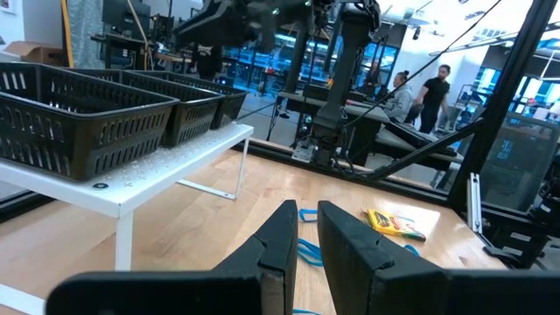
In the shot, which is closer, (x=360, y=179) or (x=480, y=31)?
(x=360, y=179)

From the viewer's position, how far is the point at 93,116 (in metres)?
0.174

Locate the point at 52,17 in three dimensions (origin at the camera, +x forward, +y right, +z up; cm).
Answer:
(478.1, -392.4, 244.4)

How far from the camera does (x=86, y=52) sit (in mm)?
3448

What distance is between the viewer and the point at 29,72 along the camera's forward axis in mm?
261

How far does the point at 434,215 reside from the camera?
660 millimetres

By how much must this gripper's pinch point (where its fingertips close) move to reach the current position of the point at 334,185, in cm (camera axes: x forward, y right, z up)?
(59.0, 11.9, -4.2)

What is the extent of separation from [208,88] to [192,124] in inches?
6.94

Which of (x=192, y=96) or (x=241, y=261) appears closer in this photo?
(x=241, y=261)

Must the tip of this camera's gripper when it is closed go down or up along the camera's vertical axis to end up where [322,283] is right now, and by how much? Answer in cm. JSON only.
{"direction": "down", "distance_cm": 13.7}

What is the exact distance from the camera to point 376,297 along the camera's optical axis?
57 mm

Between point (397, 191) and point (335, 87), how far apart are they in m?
0.316

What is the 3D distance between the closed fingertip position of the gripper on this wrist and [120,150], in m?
0.171

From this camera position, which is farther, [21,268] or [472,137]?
[472,137]

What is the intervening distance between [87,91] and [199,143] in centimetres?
11.8

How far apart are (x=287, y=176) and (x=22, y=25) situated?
636.3cm

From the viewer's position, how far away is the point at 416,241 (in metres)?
0.519

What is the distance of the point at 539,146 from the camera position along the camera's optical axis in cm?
175.3

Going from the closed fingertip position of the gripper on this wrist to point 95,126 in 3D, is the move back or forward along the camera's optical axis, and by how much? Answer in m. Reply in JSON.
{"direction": "forward", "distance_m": 0.070}

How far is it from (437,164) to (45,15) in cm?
638.3

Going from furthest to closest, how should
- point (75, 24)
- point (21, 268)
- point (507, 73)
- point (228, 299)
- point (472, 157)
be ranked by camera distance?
point (75, 24)
point (472, 157)
point (507, 73)
point (21, 268)
point (228, 299)

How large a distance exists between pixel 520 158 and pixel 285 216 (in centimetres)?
227.4

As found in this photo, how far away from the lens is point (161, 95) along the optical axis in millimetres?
258

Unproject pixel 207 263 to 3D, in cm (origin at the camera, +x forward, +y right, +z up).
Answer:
(34.6, -9.1, -12.7)

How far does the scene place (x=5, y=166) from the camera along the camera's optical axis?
184 millimetres

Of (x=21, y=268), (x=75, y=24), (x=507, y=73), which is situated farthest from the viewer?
(x=75, y=24)

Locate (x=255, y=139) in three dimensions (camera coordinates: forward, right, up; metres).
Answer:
(0.867, -0.083, 0.064)
